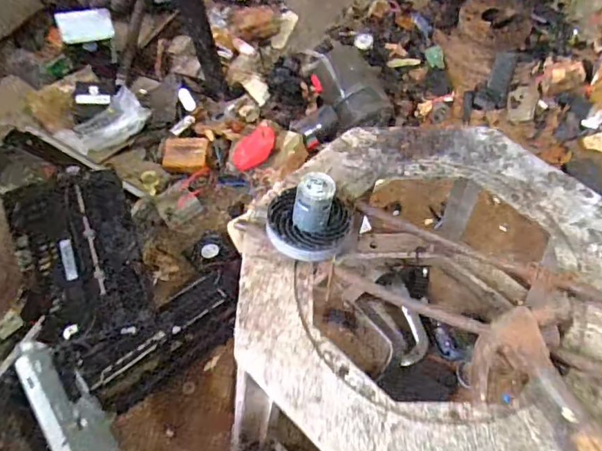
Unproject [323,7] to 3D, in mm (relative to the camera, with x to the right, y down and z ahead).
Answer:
(55, -530, 1298)

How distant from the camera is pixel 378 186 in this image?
1.002 meters

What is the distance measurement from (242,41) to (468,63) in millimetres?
490

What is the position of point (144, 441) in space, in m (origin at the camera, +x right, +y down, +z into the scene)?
(-0.230, 0.320, 0.801)

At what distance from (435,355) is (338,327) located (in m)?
0.159

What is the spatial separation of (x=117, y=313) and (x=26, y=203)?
0.229 meters

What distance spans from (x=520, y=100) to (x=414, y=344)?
56.8cm

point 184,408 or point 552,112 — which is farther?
point 552,112

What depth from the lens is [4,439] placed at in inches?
30.85

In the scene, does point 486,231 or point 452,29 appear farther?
point 452,29

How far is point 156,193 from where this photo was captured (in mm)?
1012

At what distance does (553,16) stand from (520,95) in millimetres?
219

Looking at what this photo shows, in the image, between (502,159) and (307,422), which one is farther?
(502,159)

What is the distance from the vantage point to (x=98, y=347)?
809mm

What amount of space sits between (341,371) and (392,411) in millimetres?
57

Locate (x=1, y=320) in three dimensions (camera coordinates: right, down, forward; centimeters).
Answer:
(-44.5, 14.3, 82.4)

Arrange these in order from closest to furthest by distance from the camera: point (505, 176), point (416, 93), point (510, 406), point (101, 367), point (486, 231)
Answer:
point (510, 406) < point (505, 176) < point (101, 367) < point (486, 231) < point (416, 93)

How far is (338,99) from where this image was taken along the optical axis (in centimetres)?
98.5

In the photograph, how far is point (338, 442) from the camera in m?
0.447

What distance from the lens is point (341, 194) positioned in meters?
0.576

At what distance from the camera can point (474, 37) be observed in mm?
1120

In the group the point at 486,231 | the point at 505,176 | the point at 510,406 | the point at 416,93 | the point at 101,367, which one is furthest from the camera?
the point at 416,93

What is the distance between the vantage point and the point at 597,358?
1.530 ft
